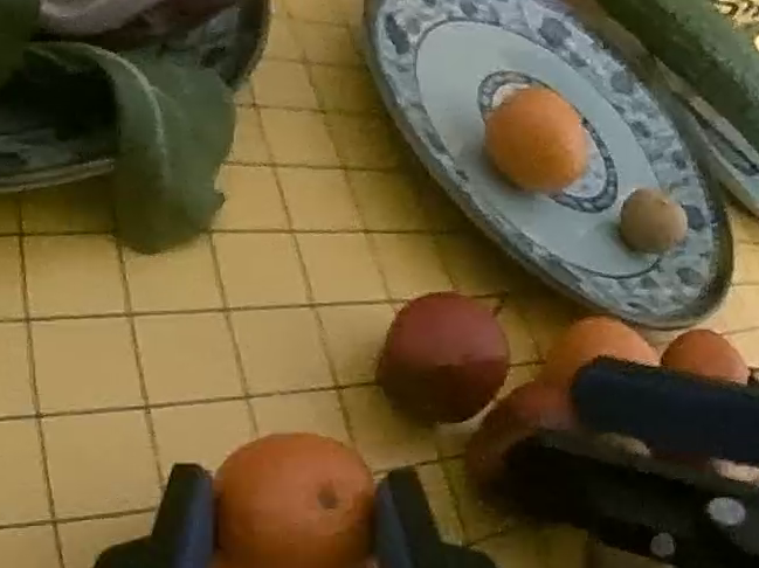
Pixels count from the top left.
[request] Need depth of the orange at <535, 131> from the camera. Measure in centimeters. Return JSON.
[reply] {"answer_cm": 20.7}
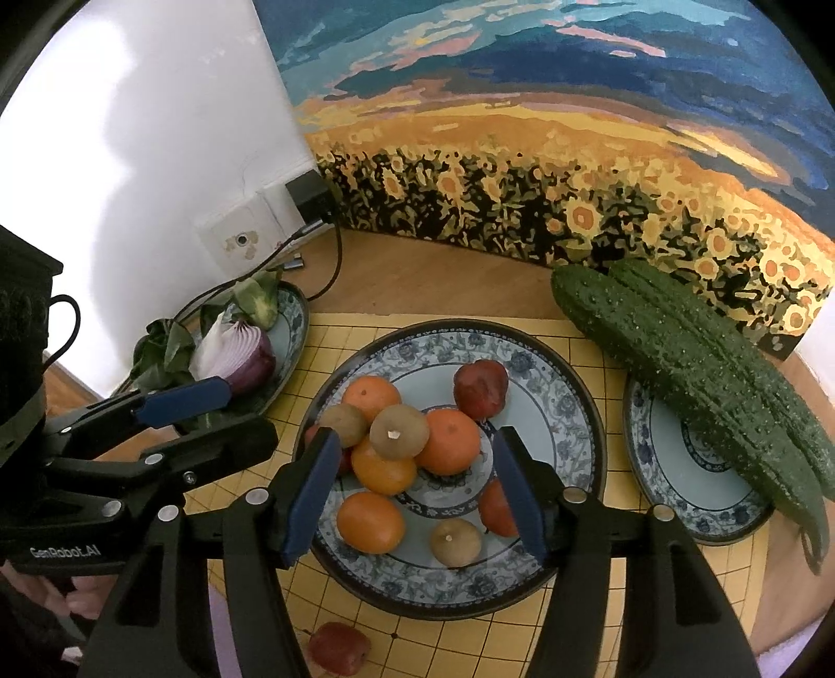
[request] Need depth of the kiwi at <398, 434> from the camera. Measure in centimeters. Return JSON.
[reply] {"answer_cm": 13.1}
